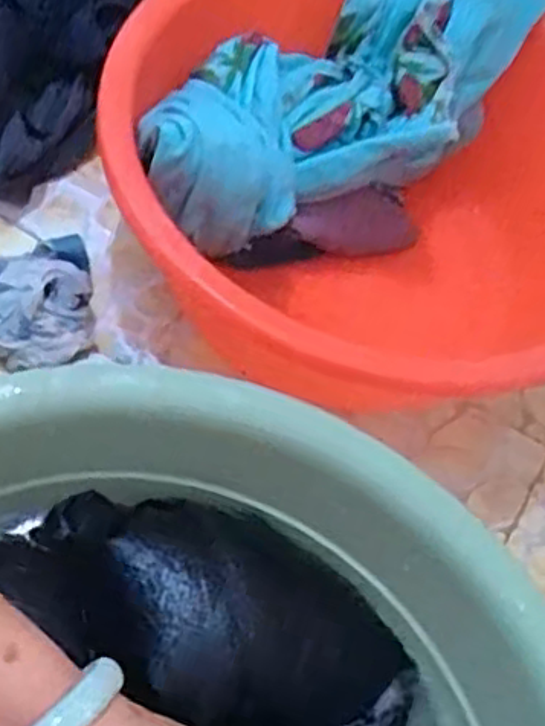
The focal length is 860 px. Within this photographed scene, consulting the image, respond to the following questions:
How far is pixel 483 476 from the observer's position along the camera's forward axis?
2.167 ft

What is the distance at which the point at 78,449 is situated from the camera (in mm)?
455

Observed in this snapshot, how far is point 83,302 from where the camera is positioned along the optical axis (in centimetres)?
61.5

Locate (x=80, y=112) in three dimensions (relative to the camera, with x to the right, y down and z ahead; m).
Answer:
(-0.151, -0.191, 0.678)

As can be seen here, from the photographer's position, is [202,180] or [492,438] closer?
[202,180]

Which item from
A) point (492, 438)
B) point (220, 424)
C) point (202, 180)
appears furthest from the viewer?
point (492, 438)

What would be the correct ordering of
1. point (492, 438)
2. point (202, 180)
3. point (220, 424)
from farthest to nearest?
point (492, 438)
point (202, 180)
point (220, 424)

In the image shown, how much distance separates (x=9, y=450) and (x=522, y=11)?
521mm

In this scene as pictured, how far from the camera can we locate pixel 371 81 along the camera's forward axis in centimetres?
69.7

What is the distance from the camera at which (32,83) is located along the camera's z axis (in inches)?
26.46

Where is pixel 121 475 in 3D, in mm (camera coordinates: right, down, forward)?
(-85, 63, 471)

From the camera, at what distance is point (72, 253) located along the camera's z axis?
0.647 metres

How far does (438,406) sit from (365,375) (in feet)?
0.553

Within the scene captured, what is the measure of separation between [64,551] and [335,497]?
152 mm

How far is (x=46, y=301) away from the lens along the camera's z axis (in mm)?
597

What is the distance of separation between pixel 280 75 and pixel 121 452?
336 mm

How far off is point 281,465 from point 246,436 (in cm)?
2.4

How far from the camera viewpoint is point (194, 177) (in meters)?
0.569

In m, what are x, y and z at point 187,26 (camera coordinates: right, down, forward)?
(-0.071, -0.257, 0.701)

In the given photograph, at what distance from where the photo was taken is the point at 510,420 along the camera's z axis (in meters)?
0.690

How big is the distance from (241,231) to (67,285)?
0.421 ft

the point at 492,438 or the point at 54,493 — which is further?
the point at 492,438
